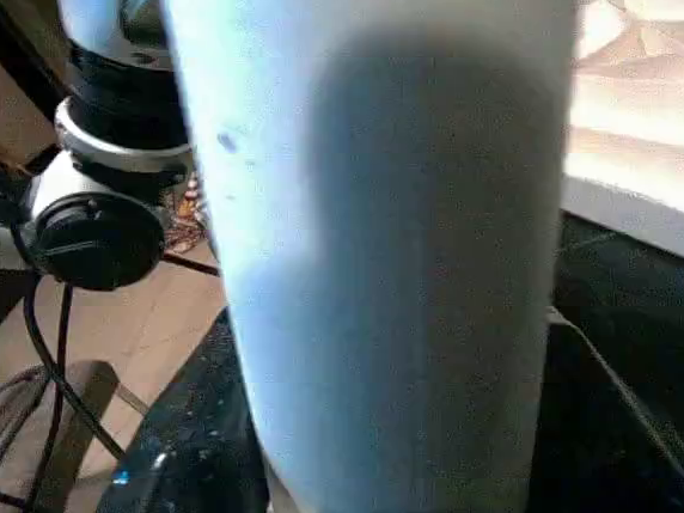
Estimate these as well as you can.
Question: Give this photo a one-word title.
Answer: Shadow

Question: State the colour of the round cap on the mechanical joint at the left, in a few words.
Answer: Black

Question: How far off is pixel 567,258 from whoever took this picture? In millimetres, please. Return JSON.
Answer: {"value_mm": 324}

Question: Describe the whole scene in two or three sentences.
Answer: A large, smooth white surface with a soft dark shadow on it fills the middle of the view, very close to the camera. To the left is what looks like a robot arm joint with a round black cap and dark cables hanging over a pale tiled floor. Dark surfaces lie on both sides below, and the upper right is brightly lit.

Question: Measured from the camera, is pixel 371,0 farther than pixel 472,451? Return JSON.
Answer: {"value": false}

